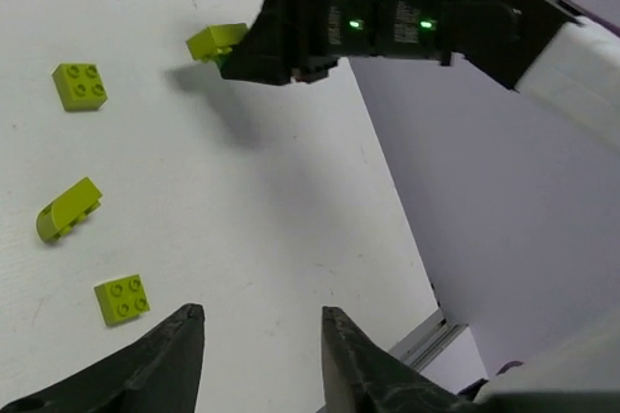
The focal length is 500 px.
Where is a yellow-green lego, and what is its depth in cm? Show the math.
Pixel: (78, 200)
Edges: (39, 236), (95, 185)
Apparent span = sqrt((95 - 39)^2 + (236 - 185)^2) = 76 px
Real span: about 5.6 cm
Depth = focal length * real span / apparent span = 500 * 5.6 / 76 = 36.8 cm
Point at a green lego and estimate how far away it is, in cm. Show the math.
Pixel: (120, 297)
Edges: (101, 306), (144, 292)
Apparent span = sqrt((144 - 101)^2 + (306 - 292)^2) = 45 px
Real span: about 3.5 cm
Depth = focal length * real span / apparent span = 500 * 3.5 / 45 = 38.9 cm
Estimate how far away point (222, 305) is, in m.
0.48
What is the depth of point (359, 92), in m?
0.75
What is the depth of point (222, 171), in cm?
51.7
